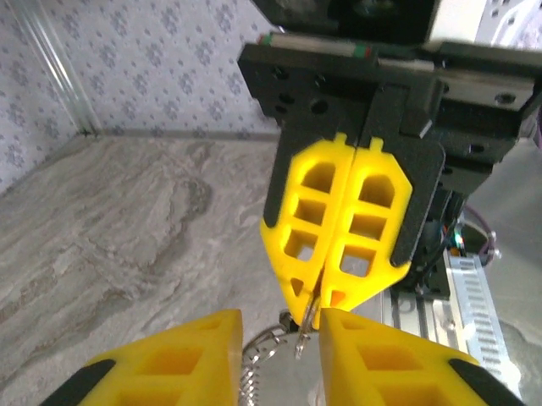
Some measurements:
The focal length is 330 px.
Q1. As seen in the photo, which lies farther from the camera: the surface at (495, 387) or the surface at (146, 317)?
A1. the surface at (146, 317)

Q2. From this vantage point, how far off is the surface at (195, 157) (centimetres)?
A2. approx. 69.0 centimeters

Q3. When you look at this photo, can you tell me which of the two, the surface at (93, 17) or the surface at (260, 273), is positioned farther away from the camera that took it?
A3. the surface at (93, 17)

